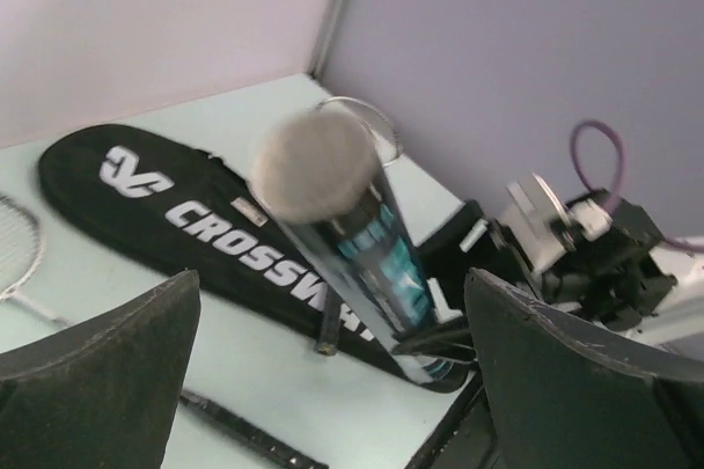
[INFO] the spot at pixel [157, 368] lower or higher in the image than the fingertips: lower
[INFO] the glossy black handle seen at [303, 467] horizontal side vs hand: left
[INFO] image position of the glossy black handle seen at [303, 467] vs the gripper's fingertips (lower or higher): lower
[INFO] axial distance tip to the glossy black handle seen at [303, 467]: 2.7 centimetres
